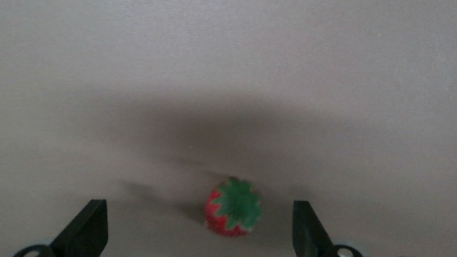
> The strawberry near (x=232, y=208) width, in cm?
Close to 3.1 cm.
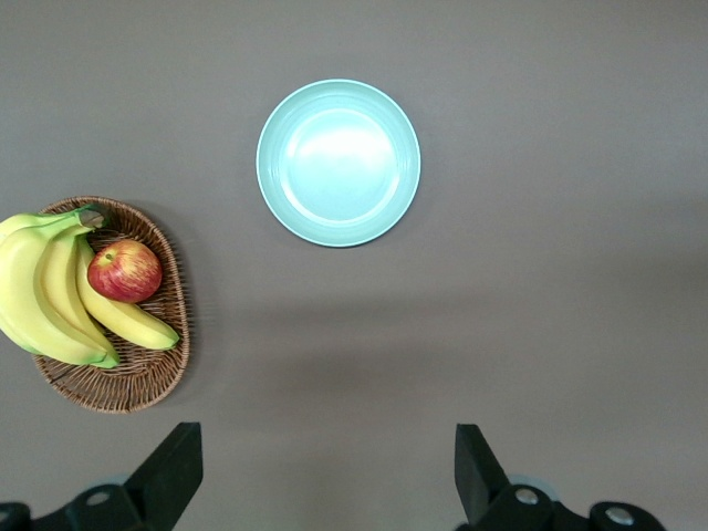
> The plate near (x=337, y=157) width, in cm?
Close to 19.7 cm.
